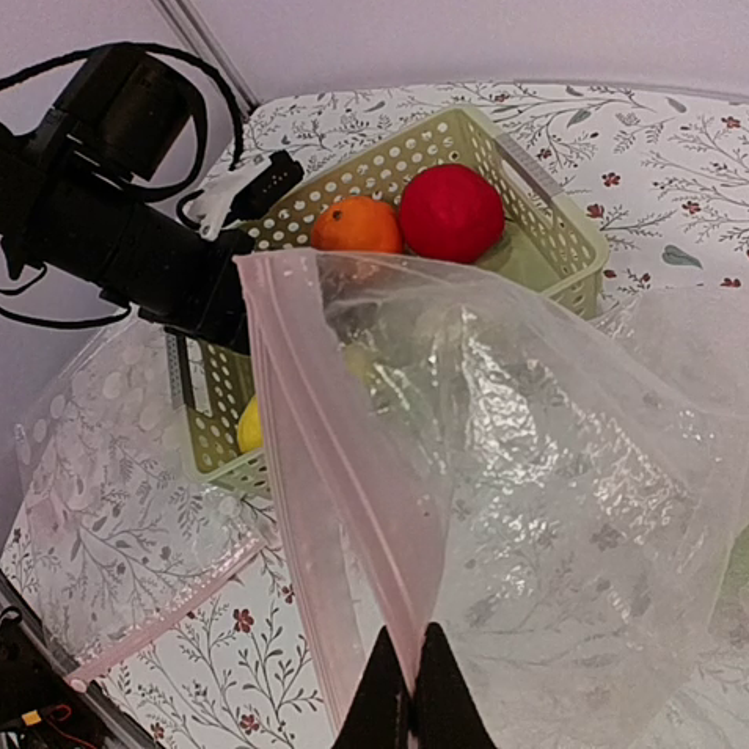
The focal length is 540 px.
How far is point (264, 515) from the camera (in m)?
0.38
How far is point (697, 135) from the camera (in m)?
0.40
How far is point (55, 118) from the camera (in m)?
0.22
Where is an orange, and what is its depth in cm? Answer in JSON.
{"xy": [358, 223], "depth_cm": 38.7}
